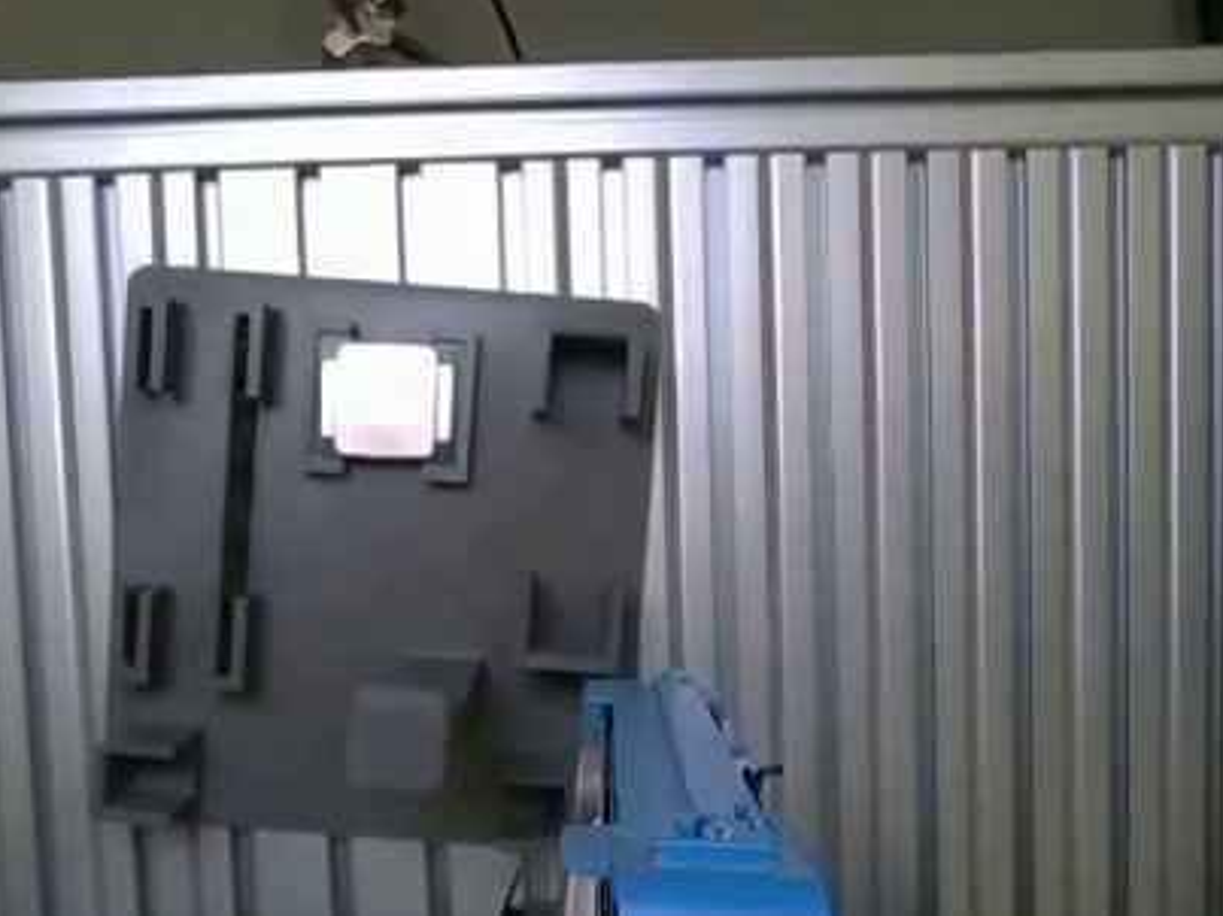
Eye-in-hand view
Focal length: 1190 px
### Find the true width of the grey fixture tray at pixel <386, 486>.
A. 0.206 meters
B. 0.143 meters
A.

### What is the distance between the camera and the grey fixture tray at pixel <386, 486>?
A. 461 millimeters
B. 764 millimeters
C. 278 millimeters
A.

